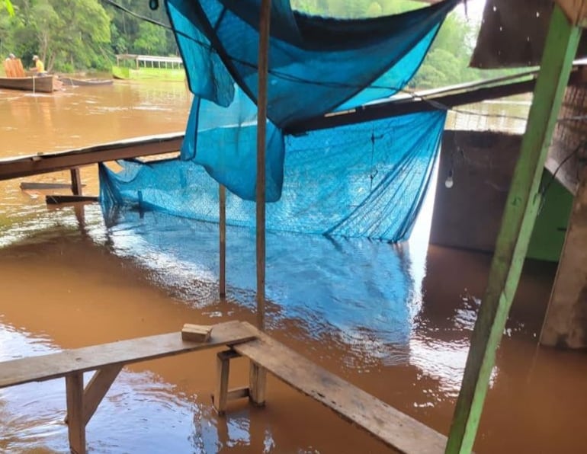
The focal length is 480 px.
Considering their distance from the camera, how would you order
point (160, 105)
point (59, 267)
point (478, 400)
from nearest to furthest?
1. point (478, 400)
2. point (59, 267)
3. point (160, 105)

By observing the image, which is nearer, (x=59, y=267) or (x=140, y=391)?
(x=140, y=391)

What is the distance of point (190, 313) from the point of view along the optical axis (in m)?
4.05

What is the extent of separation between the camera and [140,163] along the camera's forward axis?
589 centimetres

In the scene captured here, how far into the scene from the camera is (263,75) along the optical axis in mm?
2488

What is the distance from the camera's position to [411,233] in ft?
19.1

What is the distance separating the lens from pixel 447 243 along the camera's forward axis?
572 centimetres

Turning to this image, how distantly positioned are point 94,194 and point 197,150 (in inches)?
175

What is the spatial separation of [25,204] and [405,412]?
6001 millimetres

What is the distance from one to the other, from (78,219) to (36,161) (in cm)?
103

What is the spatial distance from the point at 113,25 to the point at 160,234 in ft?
109

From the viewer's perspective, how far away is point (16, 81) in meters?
18.4

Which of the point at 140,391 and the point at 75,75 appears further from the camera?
the point at 75,75

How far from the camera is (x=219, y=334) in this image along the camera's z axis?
2.76 meters

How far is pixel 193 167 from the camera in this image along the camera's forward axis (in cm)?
559

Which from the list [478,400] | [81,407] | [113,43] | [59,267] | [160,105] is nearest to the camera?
[478,400]

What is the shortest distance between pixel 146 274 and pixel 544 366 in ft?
11.6

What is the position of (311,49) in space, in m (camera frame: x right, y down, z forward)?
(0.11, -1.13, 3.07)

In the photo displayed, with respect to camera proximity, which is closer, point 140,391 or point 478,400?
point 478,400

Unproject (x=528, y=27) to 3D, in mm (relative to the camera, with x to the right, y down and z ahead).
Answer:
(1668, -1419, 3436)

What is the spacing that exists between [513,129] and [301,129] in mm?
3801

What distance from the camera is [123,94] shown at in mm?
21172

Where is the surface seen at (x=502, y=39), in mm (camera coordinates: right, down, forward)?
(1603, -1440, 3711)
